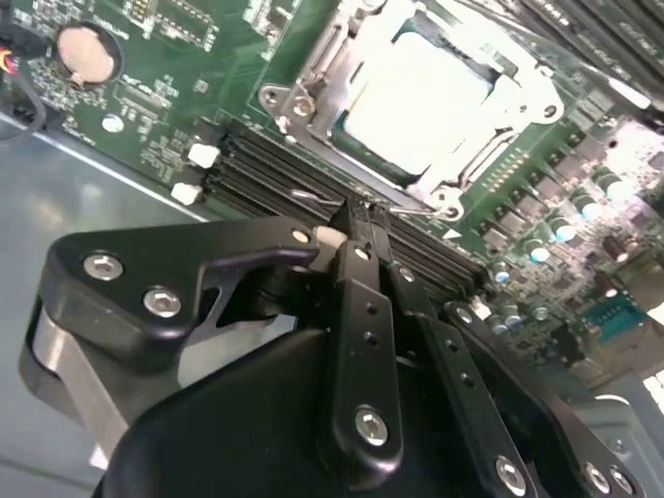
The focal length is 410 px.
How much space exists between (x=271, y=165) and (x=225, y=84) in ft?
0.12

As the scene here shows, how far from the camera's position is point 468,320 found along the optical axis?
116 mm

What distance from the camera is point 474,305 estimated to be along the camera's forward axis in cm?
20.0

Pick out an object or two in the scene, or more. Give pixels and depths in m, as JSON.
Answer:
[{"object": "cover", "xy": [497, 113], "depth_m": 0.154}, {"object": "lever", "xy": [415, 210], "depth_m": 0.188}, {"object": "cpu", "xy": [436, 99], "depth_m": 0.151}]

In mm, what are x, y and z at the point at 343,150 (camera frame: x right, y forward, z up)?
(6, 171, 40)

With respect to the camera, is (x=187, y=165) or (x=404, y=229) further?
(x=404, y=229)

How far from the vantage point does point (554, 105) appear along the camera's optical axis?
157mm

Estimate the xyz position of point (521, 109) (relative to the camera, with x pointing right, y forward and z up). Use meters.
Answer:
(0.073, 0.155, 0.052)

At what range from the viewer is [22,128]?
0.17 m

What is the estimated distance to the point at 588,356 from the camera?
20.7 cm

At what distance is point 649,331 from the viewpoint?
199 mm

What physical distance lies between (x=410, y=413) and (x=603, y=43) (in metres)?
0.15

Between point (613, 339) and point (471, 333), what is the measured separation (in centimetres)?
15.1

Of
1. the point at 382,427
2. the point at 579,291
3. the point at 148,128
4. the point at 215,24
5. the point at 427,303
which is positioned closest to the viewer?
the point at 382,427

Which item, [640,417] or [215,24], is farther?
[640,417]

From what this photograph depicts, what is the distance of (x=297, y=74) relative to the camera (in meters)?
0.16

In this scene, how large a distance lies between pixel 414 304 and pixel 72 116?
162mm

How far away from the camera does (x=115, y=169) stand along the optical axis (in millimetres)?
181
